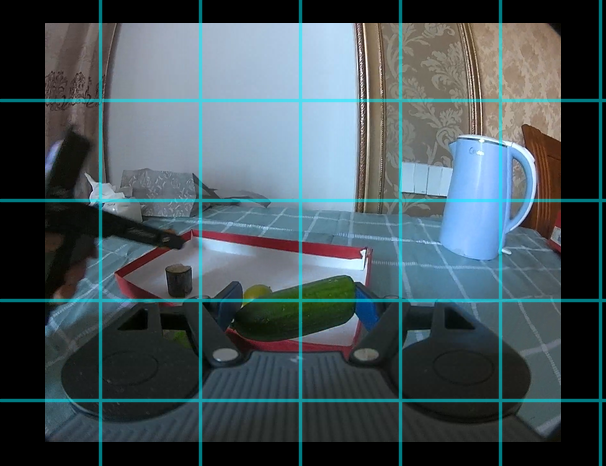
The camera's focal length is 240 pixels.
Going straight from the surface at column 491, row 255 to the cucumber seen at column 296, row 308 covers 445 millimeters.
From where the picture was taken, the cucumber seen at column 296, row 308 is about 117 millimeters away.
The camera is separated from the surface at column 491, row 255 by 353 millimeters.
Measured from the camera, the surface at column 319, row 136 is 750 millimeters away.
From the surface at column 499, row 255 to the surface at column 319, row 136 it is 629 millimeters.
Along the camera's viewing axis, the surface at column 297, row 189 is 820 millimeters out.
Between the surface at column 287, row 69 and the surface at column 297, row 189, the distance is 432 millimeters.
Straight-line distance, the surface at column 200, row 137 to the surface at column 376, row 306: 924 millimeters.
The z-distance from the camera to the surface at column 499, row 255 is 366 millimeters.
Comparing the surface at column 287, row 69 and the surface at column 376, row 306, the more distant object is the surface at column 287, row 69.
